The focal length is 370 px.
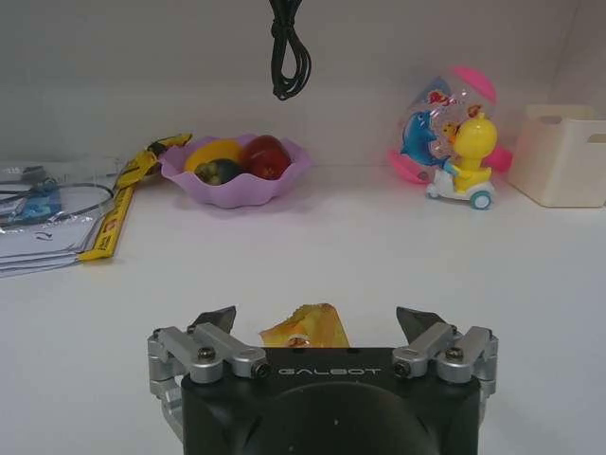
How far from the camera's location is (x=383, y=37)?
57.2cm

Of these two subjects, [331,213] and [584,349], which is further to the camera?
[331,213]

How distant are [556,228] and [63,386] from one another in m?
0.529

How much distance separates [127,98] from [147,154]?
125 millimetres

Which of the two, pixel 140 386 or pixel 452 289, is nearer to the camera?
pixel 140 386

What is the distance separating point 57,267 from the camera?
37.2cm

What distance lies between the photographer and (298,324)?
0.220 meters

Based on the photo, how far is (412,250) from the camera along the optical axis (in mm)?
406

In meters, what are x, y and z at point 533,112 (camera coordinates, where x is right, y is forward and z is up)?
(0.348, 0.544, 0.175)

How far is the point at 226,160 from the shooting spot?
493 millimetres

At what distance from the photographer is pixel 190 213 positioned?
488mm

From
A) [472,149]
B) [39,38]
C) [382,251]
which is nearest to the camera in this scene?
[382,251]

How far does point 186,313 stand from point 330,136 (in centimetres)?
42.8

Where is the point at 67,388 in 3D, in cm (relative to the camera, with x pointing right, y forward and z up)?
(-15.6, 24.9, -10.7)

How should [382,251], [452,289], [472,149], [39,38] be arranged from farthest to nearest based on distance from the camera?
[39,38]
[472,149]
[382,251]
[452,289]

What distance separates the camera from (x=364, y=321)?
0.305 m

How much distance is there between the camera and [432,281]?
0.356 metres

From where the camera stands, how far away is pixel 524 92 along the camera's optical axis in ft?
2.035

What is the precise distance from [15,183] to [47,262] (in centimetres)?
18.7

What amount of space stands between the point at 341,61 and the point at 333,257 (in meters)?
0.354

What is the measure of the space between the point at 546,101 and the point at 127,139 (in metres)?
0.715

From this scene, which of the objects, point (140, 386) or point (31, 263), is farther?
point (31, 263)

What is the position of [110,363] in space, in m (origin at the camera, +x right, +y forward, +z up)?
(-0.137, 0.268, -0.097)
